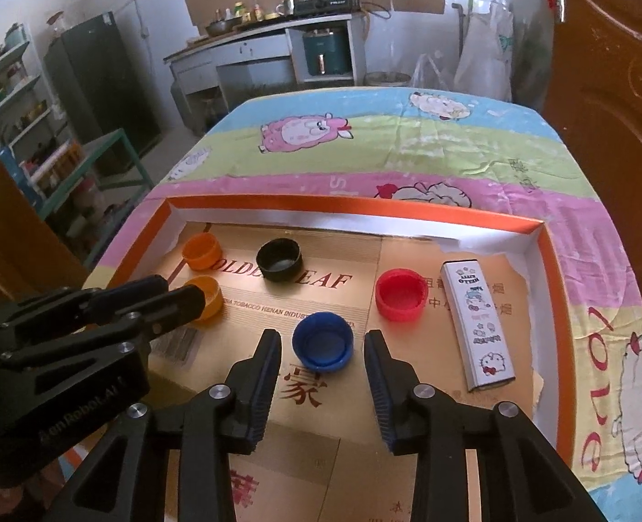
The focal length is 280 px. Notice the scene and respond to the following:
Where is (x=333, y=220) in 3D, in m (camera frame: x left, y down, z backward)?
(-0.009, -0.028, -0.195)

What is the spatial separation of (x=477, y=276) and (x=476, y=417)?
0.334ft

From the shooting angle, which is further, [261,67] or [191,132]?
[191,132]

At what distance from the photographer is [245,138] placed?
0.345 metres

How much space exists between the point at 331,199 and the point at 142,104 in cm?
279.9

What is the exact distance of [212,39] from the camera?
1.167 m

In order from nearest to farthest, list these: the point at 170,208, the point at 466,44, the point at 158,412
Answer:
the point at 158,412 → the point at 170,208 → the point at 466,44

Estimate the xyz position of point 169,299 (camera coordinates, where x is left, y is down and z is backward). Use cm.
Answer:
(7.4, 1.8, -12.3)

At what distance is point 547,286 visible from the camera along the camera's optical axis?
0.422 ft

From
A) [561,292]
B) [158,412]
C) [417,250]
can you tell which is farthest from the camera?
[417,250]

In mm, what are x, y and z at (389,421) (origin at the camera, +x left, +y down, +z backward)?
(-20, 47, -71)

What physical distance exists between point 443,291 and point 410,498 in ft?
0.390

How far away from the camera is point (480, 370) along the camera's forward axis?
115 mm

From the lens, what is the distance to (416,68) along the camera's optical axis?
87.8 cm

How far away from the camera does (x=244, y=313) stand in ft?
0.549

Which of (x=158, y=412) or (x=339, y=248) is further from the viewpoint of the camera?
(x=339, y=248)

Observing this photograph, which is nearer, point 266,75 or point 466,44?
point 466,44

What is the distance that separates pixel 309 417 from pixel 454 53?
194.4 cm

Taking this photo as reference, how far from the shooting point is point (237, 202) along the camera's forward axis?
0.678 feet

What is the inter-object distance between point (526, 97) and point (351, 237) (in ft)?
4.573

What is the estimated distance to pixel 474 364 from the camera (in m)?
0.117

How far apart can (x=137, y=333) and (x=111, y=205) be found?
184.8 centimetres

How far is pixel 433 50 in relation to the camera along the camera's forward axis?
1292 millimetres
